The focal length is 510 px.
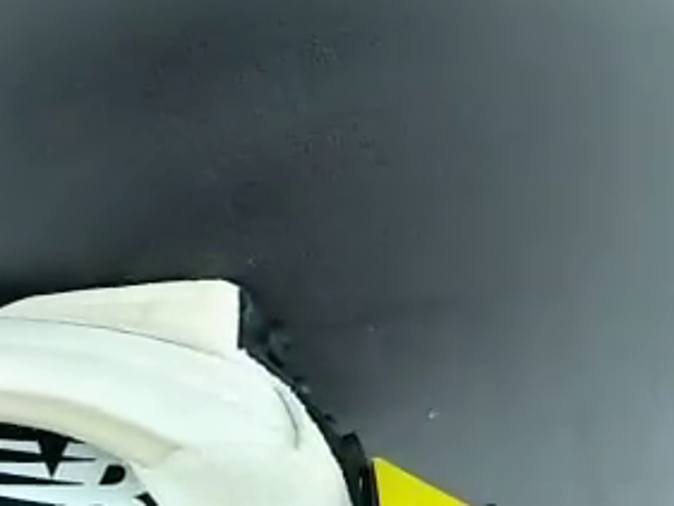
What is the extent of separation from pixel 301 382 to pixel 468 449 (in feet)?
0.215

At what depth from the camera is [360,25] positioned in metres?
0.153

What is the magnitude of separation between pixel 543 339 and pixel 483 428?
0.038m

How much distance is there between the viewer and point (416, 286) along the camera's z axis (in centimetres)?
15.9

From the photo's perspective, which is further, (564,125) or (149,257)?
(564,125)

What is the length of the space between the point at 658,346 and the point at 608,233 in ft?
0.185

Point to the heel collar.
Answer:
[260,476]

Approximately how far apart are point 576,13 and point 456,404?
0.511 feet

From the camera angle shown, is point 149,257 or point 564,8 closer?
point 149,257

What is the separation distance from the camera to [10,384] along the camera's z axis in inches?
2.60

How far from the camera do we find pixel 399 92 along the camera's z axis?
15.6 cm

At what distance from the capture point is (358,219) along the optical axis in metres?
0.155

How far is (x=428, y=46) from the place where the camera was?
15.7 centimetres

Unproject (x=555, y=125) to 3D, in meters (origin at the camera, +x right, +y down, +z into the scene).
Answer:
(0.078, -0.046, 0.166)

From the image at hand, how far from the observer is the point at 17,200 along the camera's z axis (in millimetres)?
136

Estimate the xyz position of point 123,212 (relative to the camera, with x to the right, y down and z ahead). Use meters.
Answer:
(-0.064, -0.013, 0.143)

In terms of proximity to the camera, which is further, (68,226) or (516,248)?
(516,248)

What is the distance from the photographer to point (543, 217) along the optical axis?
166 millimetres
